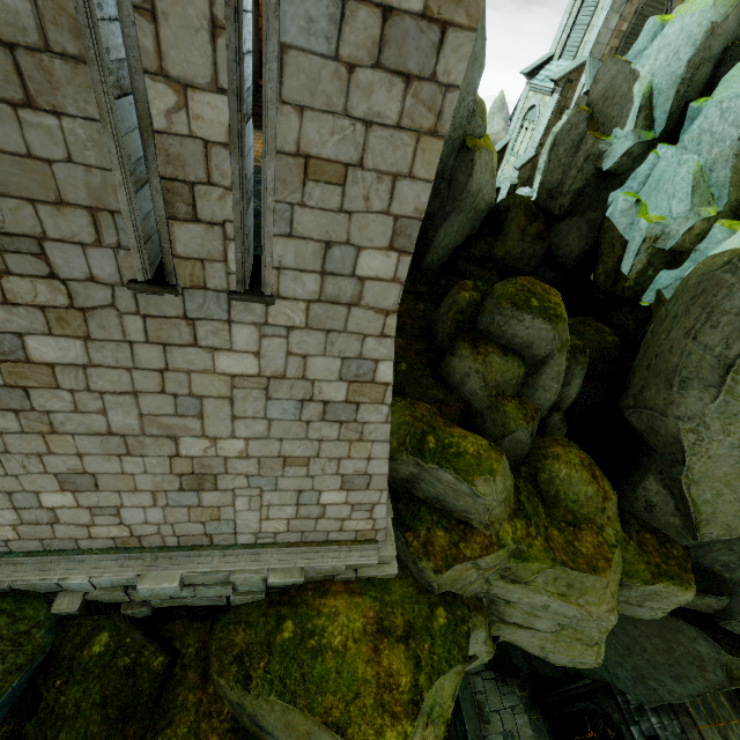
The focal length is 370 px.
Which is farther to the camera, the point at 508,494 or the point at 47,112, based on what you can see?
the point at 508,494

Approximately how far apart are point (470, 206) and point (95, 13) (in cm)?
1324

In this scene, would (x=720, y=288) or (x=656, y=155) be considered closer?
(x=720, y=288)

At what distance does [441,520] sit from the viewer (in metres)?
7.77

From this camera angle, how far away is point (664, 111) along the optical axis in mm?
11992

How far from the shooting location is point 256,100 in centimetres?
1308

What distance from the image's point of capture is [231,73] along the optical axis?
110 inches

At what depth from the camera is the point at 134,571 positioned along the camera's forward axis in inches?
234

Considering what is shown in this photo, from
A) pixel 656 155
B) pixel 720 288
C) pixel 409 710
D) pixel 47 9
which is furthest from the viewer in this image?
pixel 656 155

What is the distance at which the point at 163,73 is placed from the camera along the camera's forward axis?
9.03 ft

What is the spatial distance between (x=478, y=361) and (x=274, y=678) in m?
7.50

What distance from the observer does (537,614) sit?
8062mm

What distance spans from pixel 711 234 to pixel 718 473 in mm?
8306

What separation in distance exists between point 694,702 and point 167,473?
19603 millimetres

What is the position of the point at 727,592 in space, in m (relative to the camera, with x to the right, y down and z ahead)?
(8.98, 5.59, 9.29)

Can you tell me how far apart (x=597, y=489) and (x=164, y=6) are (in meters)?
10.8

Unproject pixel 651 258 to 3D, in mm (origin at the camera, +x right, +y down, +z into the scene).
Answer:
(9785, -3878, 12859)

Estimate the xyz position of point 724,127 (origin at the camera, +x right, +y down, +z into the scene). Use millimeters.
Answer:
(10296, -7038, 10750)

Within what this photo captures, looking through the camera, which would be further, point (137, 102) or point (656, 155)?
point (656, 155)

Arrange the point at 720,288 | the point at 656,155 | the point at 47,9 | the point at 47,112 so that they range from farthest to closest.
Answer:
1. the point at 656,155
2. the point at 720,288
3. the point at 47,112
4. the point at 47,9

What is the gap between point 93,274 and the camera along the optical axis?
371 centimetres

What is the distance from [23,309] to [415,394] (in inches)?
292

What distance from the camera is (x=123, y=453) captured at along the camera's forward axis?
497cm
